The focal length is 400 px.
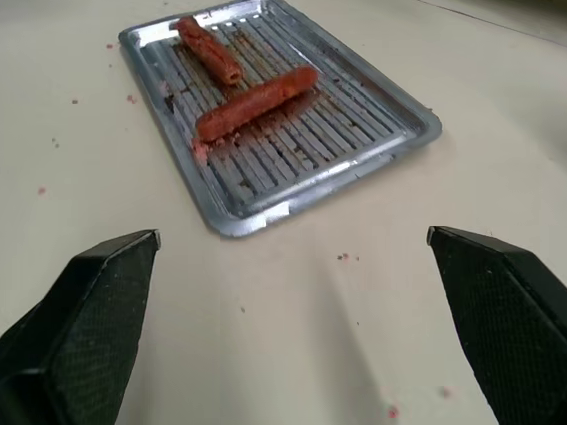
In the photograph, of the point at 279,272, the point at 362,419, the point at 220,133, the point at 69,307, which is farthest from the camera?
the point at 220,133

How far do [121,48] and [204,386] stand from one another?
0.297 metres

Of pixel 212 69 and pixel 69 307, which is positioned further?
pixel 212 69

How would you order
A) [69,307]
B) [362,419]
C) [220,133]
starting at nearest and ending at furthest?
1. [69,307]
2. [362,419]
3. [220,133]

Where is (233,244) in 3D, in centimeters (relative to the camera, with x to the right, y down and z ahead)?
(-2.5, 1.6, 20.0)

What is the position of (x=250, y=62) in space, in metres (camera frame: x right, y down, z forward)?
(-0.025, -0.114, 0.298)

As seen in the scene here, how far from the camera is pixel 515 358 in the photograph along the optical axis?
6.9cm

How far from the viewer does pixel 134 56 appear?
0.297 metres

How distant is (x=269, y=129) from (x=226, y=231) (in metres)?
0.081

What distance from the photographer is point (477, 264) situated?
8.1 centimetres

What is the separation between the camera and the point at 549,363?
6.1cm

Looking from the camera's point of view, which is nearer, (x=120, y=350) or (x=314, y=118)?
(x=120, y=350)

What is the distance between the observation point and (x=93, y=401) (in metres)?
0.065

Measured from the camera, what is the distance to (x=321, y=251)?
19.5cm

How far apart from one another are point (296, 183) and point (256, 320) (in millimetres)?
81

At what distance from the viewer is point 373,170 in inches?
8.73

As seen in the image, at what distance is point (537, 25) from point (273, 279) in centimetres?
32.3

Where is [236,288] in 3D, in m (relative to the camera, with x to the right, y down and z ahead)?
(-0.022, 0.035, 0.184)

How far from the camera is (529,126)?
0.809ft

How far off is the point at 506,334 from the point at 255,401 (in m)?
0.108

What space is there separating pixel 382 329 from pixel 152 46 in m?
0.278

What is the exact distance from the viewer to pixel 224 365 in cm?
16.2
